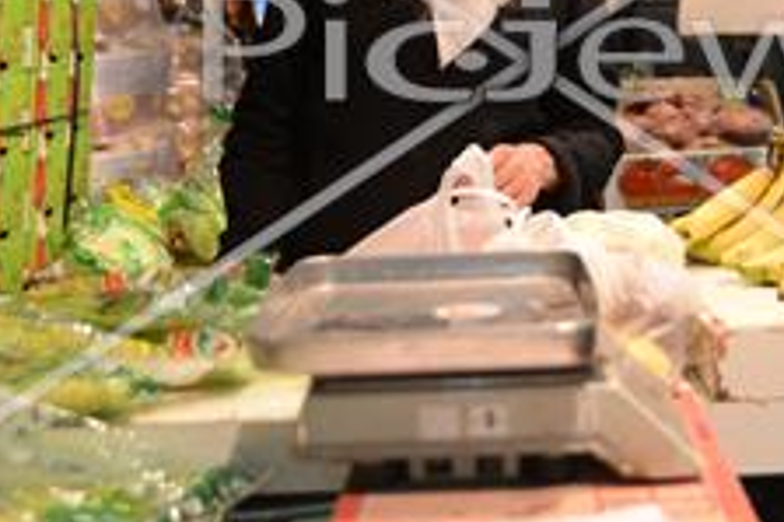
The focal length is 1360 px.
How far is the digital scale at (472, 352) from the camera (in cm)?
114.6
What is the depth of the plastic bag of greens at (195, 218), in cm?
310.8
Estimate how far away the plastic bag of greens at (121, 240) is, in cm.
285.2
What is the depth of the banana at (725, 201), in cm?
247.9
